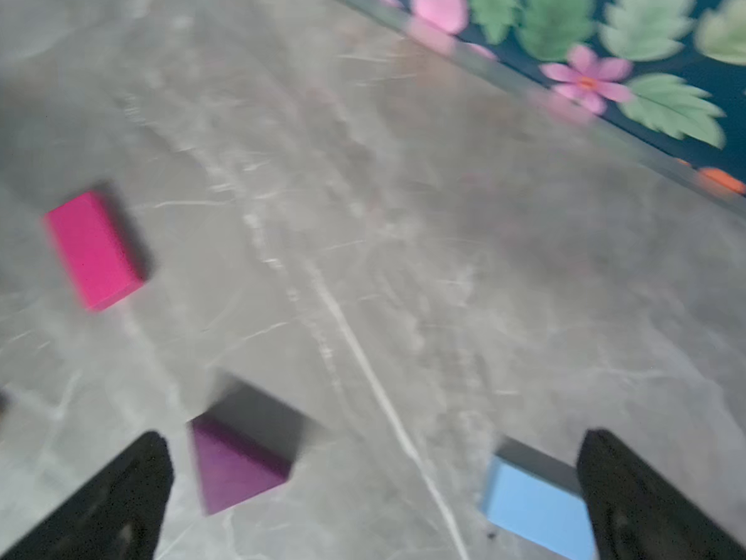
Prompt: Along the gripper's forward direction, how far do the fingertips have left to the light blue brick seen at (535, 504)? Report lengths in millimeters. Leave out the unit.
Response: 81

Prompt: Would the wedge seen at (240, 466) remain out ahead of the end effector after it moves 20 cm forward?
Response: No

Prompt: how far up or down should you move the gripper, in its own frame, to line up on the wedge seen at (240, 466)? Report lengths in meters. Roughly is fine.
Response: down: 0.11

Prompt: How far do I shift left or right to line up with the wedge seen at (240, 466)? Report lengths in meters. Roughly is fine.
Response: left: 0.06

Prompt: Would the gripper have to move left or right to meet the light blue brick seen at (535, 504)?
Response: right

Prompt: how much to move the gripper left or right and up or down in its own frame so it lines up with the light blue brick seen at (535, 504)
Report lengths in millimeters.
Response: right: 99, down: 148

